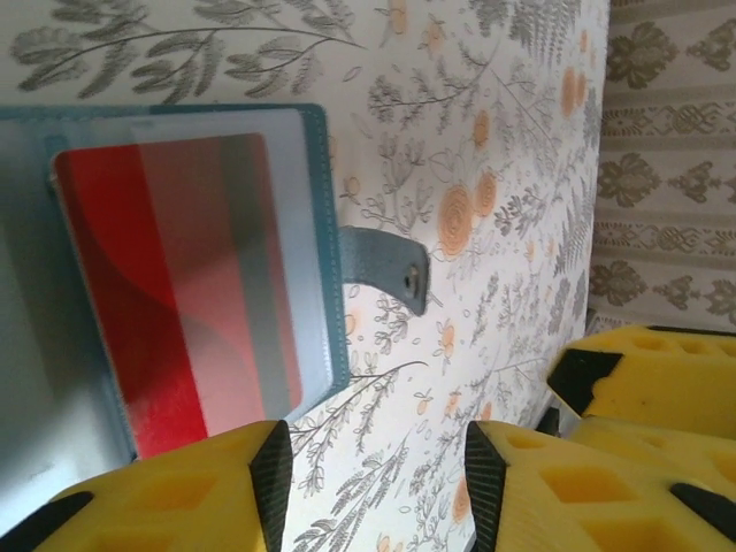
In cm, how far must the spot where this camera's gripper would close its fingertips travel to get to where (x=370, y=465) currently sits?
13.0

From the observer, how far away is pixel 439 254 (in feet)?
0.772

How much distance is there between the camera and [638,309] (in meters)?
0.590

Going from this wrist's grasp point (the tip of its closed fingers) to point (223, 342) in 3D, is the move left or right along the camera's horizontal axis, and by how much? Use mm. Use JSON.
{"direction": "left", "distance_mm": 41}

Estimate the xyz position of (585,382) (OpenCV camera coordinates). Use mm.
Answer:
(65, 32, 135)

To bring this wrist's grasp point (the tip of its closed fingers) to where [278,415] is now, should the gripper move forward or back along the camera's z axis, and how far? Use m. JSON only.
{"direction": "forward", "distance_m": 0.046}

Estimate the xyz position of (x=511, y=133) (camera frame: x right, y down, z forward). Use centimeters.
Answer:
(9.0, -9.3, 28.9)

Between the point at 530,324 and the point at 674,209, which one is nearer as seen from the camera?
the point at 530,324

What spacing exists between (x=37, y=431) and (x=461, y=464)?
0.268 m

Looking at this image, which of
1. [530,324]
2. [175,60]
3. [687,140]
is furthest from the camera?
[687,140]

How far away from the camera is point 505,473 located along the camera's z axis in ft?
0.224

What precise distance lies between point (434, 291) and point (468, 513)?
0.196 meters

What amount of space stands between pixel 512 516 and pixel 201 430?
0.265 feet

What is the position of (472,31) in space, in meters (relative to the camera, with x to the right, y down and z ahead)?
(0.051, -0.126, 0.228)

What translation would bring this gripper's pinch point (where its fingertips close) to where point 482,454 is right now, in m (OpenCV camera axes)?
(0.019, -0.002, -0.012)

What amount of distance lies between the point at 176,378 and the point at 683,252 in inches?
23.84

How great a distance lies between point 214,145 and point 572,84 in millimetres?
368

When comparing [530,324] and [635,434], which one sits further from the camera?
[530,324]

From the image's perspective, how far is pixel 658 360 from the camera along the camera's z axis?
12.7 centimetres

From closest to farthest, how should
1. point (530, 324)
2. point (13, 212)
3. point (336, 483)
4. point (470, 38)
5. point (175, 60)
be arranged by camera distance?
point (13, 212), point (175, 60), point (336, 483), point (470, 38), point (530, 324)

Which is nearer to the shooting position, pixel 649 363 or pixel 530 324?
pixel 649 363

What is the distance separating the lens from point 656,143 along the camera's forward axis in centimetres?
51.6

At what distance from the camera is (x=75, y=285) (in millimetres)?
92

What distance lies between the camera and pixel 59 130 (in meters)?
0.090

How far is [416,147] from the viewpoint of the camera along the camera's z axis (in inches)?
7.98

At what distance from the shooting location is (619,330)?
14.5 centimetres

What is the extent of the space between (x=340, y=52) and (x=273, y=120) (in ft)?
0.158
